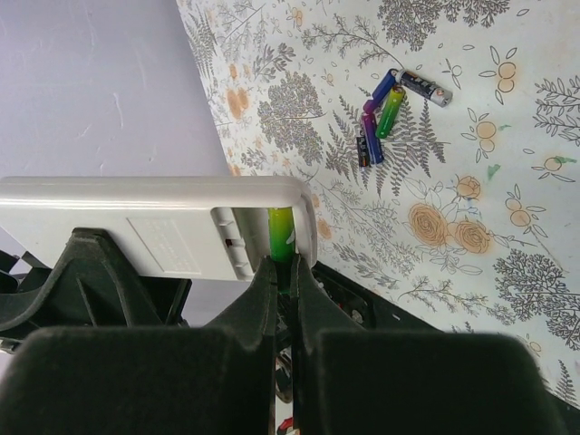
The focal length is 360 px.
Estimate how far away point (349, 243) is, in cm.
41.8
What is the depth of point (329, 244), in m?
0.462
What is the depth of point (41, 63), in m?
0.536
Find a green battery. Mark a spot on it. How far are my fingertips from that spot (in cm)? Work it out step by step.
Where the fingertips would meet: at (287, 267), depth ≈ 14.9 cm
Green battery: at (395, 97), depth ≈ 26.3 cm
Ahead = object depth - fingertip depth = 26.3 - 14.9 = 11.4 cm
Right of the fingertips ≈ 7.9 cm
Down from the fingertips ≈ -11.1 cm
Distance = sqrt(ahead^2 + right^2 + down^2) = sqrt(11.4^2 + 7.9^2 + (-11.1)^2) = 17.8 cm
